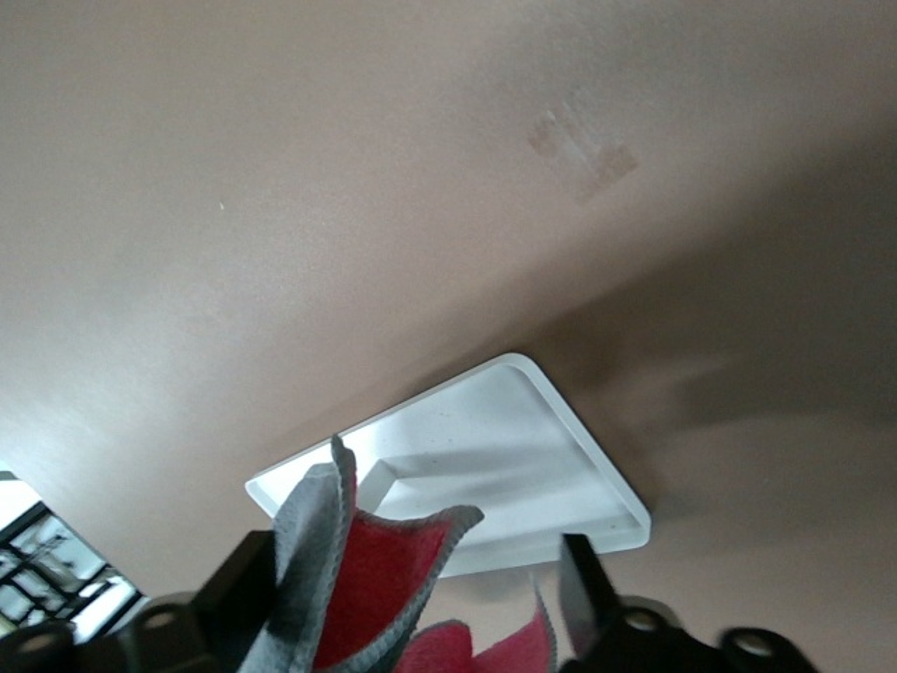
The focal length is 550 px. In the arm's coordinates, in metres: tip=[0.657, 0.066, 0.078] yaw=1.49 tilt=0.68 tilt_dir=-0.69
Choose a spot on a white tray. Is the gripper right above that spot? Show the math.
White tray: at (491, 440)
Spot straight below the gripper: (507, 389)
Error right in the image ≈ -0.006 m
Error up in the image ≈ -0.032 m
Image right, in the arm's axes = (cos(yaw), sin(yaw)) = (cos(1.49), sin(1.49)) = (0.081, 0.997)
Image up, in the arm's axes = (-sin(yaw), cos(yaw)) = (-0.997, 0.081)
Move = error right × image right + error up × image up = -0.006 × (0.081, 0.997) + (-0.032) × (-0.997, 0.081) = (0.031, -0.009) m
Goal = tip + move = (0.657, 0.066) + (0.031, -0.009) = (0.688, 0.057) m
Distance to move = √(0.031² + (-0.009)²) = 0.032 m
Lined up (within 0.02 m)? 0.032 ≥ 0.02, so no
